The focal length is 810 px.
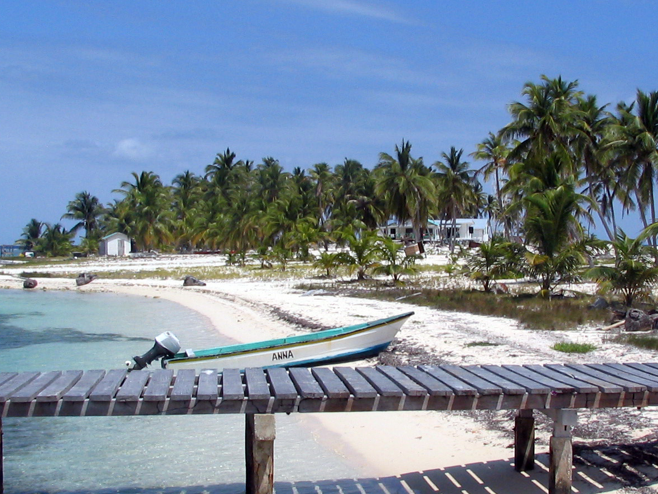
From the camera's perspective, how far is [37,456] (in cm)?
1180

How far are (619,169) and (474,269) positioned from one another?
64.9ft

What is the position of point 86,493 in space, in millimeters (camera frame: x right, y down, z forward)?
(-2953, 3005, 9892)

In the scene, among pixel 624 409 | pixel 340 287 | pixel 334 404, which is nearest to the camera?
pixel 334 404

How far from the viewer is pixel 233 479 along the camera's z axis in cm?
1010

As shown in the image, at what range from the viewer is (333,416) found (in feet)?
45.1

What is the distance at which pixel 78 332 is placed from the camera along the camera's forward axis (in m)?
28.9

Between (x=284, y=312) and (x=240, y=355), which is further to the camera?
(x=284, y=312)

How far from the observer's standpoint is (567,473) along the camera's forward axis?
7.96m

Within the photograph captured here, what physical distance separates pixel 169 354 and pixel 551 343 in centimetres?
798

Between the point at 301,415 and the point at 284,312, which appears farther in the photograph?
the point at 284,312

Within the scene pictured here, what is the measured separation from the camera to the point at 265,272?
54253 mm

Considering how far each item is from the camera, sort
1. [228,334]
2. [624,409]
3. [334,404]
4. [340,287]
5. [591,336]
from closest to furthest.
1. [334,404]
2. [624,409]
3. [591,336]
4. [228,334]
5. [340,287]

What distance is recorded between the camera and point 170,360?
15.1 m

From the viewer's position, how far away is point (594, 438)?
10.1 meters

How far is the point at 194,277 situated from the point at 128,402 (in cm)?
4255

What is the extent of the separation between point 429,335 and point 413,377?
11139 millimetres

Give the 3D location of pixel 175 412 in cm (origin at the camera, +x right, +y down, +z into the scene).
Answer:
(-148, 161, 784)

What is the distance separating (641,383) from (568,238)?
21144mm

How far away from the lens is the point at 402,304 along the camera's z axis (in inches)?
1097

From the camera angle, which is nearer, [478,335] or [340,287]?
[478,335]

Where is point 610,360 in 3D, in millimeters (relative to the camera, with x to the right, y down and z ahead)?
(5239, 2115, 14561)

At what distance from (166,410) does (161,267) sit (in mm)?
60009
